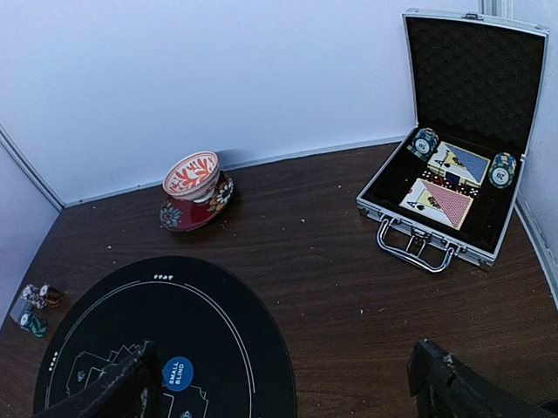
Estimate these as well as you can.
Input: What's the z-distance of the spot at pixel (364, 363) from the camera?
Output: Roughly 28.2 cm
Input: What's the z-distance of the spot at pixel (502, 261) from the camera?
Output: Roughly 30.2 cm
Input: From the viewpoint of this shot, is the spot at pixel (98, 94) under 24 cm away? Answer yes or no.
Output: No
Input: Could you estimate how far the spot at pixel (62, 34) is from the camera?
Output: Roughly 40.3 cm
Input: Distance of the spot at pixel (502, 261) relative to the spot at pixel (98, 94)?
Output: Roughly 77.1 cm
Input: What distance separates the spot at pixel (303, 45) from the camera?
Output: Roughly 43.1 cm
